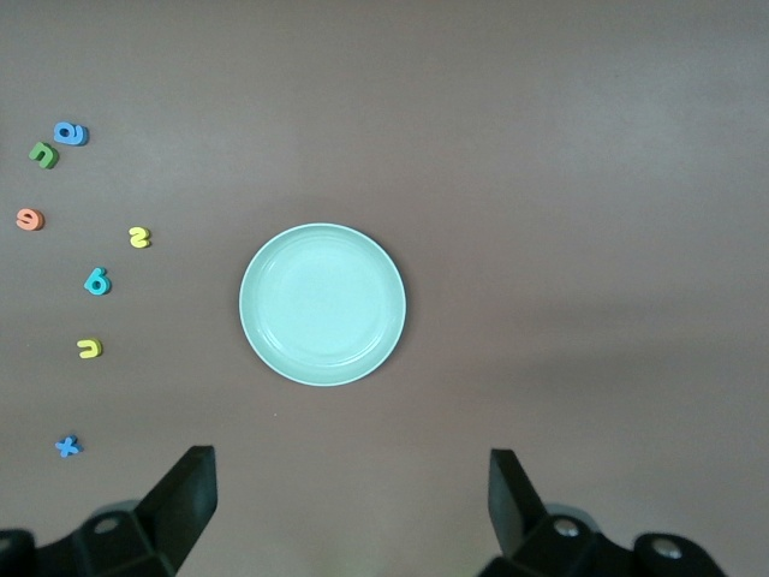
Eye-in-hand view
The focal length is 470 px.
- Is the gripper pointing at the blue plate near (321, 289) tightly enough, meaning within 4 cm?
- No.
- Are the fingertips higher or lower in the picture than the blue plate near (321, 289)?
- Lower.
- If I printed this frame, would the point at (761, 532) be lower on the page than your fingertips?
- Yes.
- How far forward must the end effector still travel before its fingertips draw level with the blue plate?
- Approximately 41.1 cm.
